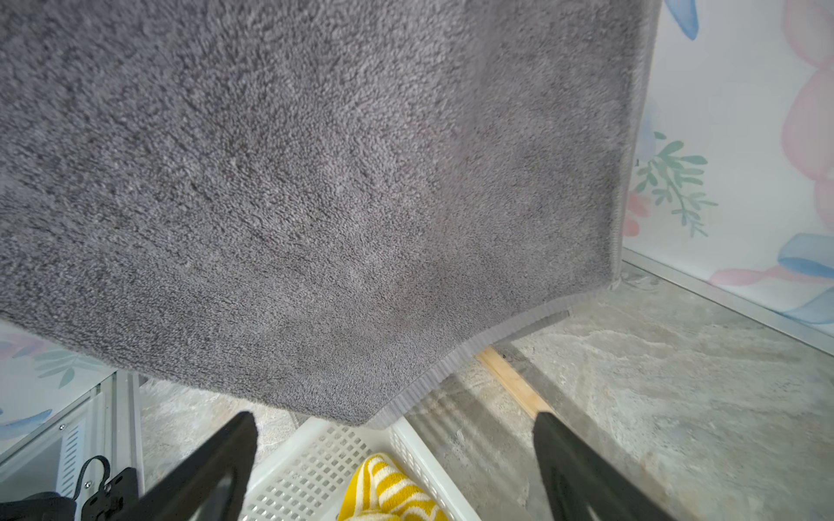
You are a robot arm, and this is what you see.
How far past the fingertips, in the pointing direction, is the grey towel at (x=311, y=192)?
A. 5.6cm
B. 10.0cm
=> A. 5.6cm
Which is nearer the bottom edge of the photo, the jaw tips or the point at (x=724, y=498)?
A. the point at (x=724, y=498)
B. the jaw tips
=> A. the point at (x=724, y=498)
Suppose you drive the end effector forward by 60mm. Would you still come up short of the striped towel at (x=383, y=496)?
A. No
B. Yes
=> B. Yes
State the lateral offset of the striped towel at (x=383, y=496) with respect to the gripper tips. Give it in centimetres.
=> Left 1.5cm.
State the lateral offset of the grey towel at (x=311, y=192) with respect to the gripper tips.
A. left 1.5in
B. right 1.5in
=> A. left 1.5in
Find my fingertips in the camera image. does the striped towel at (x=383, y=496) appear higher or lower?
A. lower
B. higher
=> A. lower
